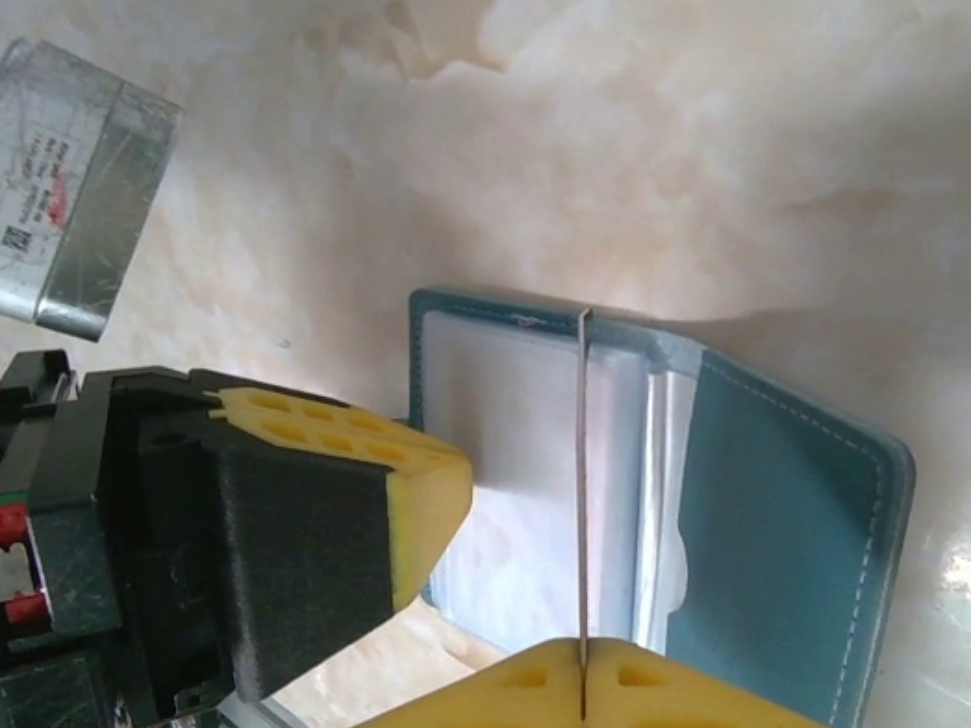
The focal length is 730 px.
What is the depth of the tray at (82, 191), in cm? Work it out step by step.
Real size ≈ 4.2 cm
Edges: (4, 315), (100, 68)
Size in the image = √((100 - 4)² + (315 - 68)²) = 265 px
Distance = focal length · real size / size in the image = 730 · 4.2 / 265 = 11.6 cm
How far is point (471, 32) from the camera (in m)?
0.180
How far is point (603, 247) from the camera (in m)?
0.173
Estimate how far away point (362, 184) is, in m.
0.217
